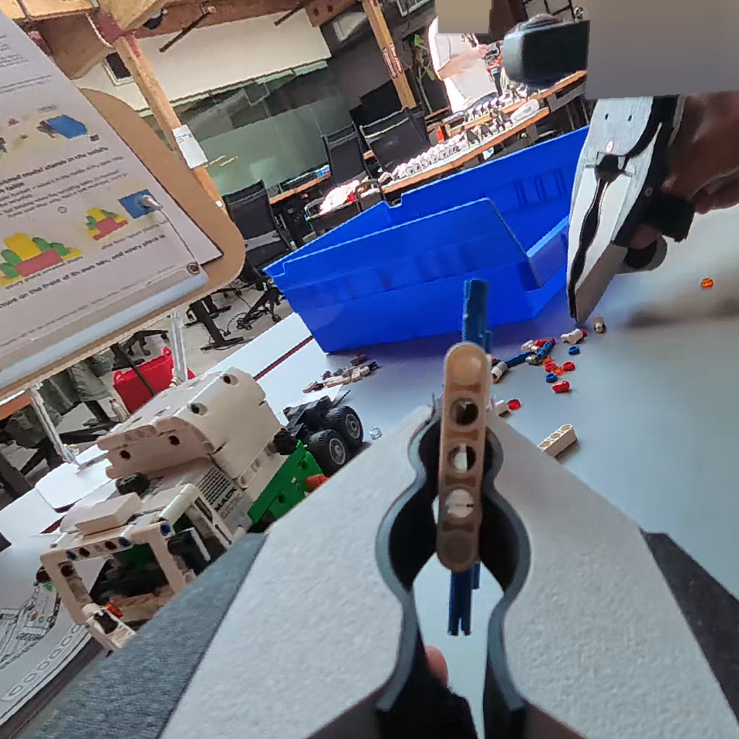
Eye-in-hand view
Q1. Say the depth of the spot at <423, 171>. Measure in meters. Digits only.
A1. 3.506

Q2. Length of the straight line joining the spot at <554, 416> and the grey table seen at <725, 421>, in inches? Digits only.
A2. 3.9

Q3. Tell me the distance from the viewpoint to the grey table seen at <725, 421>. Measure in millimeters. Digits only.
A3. 272

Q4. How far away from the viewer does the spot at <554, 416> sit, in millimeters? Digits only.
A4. 352

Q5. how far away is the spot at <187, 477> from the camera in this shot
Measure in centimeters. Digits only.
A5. 30.3

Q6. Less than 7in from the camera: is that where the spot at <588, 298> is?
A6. No.

